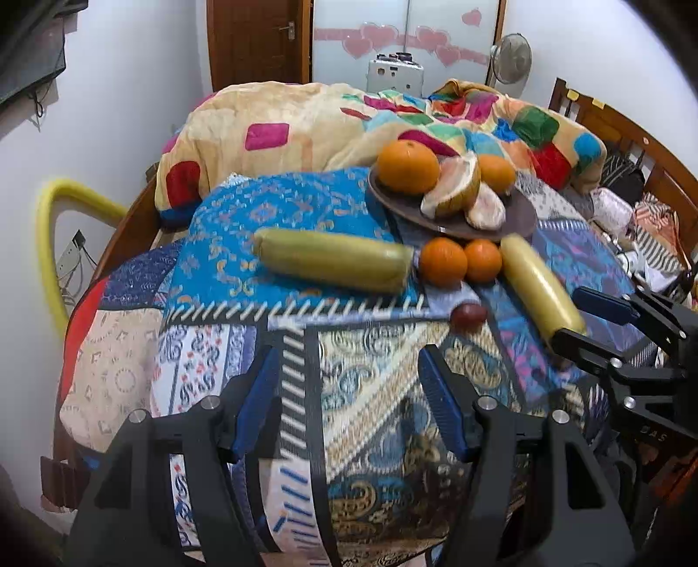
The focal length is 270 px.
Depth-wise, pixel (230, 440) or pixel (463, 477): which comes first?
Pixel (230, 440).
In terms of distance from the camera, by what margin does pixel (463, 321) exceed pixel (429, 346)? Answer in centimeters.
4.9 cm.
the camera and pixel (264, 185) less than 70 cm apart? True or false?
True.
